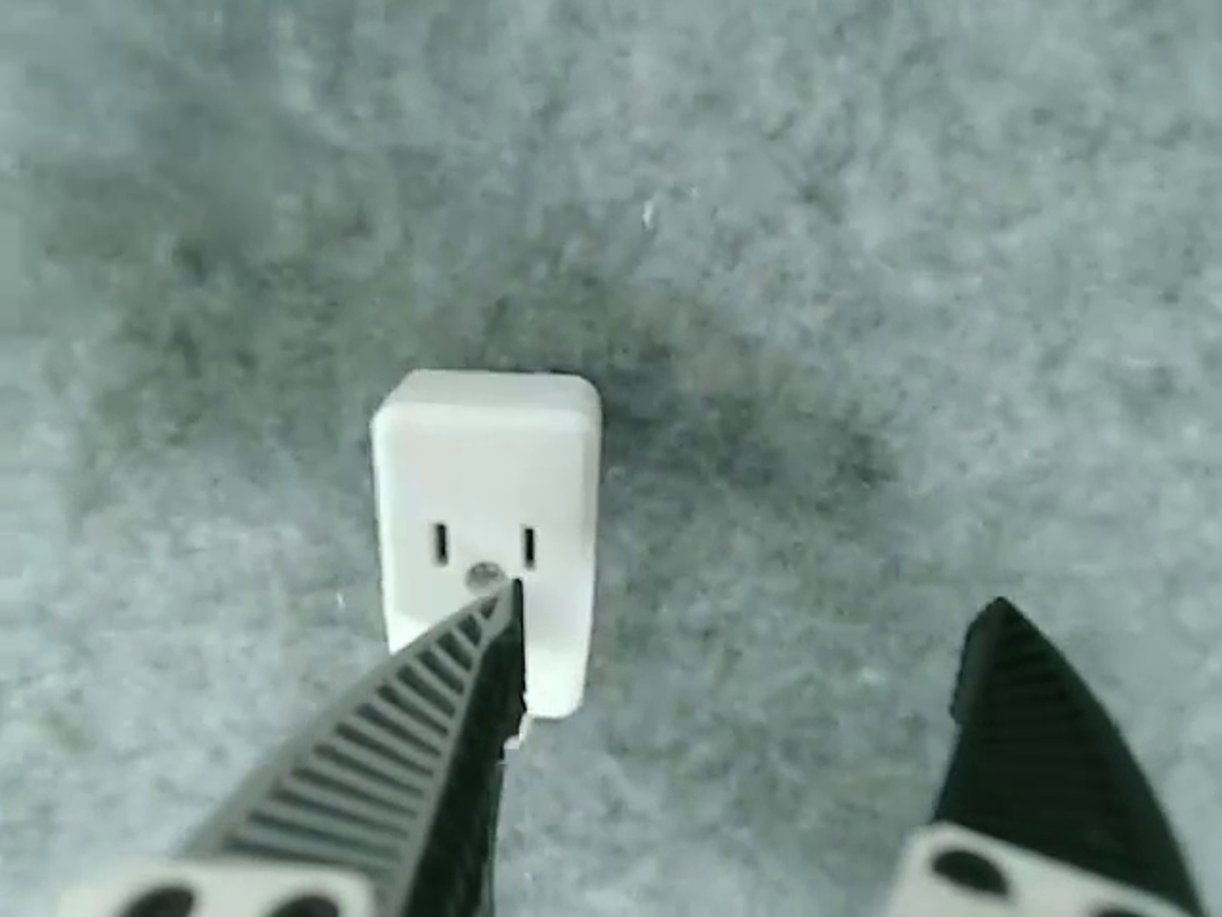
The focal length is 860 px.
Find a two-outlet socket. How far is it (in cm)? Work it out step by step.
Pixel: (485, 457)
Edge pixels: (378, 539), (593, 547)
Apparent size = √((593 - 378)² + (547 - 539)²) = 215 px
True size ≈ 3.2 cm
Depth = focal length · true size / apparent size = 860 · 3.2 / 215 = 12.8 cm
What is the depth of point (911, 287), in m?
0.117
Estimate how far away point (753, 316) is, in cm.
11.9
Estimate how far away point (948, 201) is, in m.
0.112
